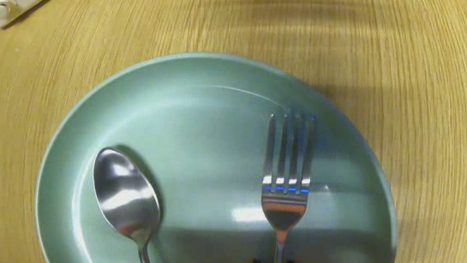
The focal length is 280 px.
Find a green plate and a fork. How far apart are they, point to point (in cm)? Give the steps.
Green plate: at (182, 110), depth ~ 16.4 cm
Fork: at (284, 195), depth ~ 14.9 cm
Difference across the image ~ 8.4 cm
Depth difference = 16.4 - 14.9 = 1.5 cm
Straight-line distance = sqrt(difference across the image**2 + depth difference**2) = sqrt(8.4**2 + 1.5**2) = 8.5 cm
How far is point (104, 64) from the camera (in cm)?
18.4
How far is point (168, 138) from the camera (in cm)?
16.4
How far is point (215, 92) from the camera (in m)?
0.159
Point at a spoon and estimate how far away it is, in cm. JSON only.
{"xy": [124, 189], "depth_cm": 15.2}
